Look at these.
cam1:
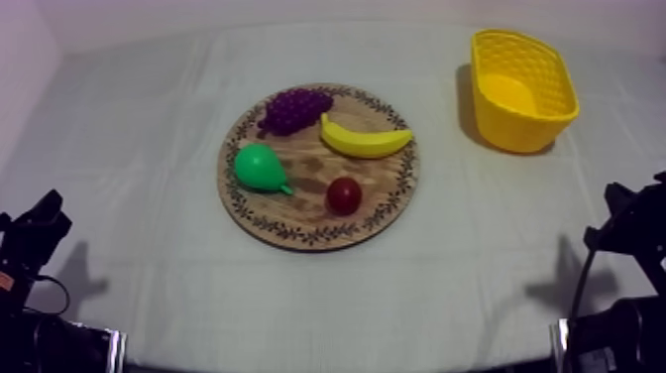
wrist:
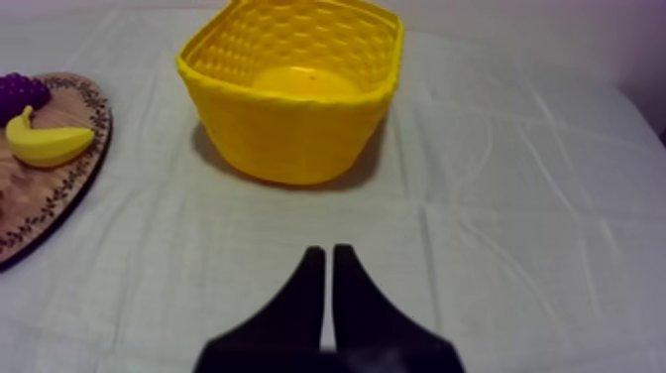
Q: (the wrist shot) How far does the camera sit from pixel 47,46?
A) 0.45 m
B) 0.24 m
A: A
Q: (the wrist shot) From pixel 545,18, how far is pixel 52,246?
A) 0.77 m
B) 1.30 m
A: A
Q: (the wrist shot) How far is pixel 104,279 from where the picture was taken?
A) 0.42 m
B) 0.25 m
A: B
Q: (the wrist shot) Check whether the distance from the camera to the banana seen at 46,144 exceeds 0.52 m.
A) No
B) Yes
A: A
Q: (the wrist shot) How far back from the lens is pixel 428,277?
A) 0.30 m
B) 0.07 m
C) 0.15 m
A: A
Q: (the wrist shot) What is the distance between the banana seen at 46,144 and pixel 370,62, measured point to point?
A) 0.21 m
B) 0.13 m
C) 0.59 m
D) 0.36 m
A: D
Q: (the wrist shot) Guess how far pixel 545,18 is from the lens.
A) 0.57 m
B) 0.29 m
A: A
